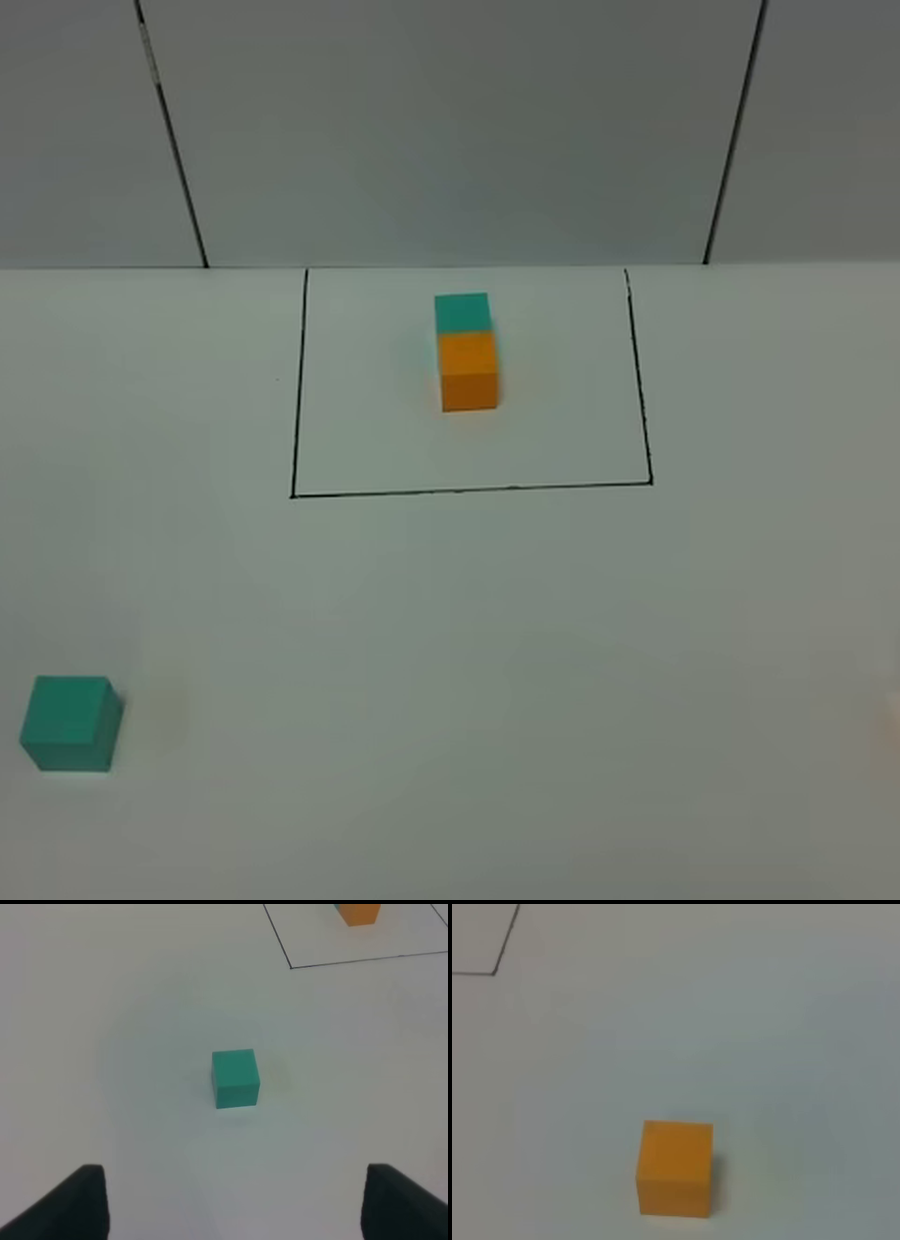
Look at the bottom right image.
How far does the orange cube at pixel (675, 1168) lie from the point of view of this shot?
37.8 cm.

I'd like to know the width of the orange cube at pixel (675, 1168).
4.1 cm.

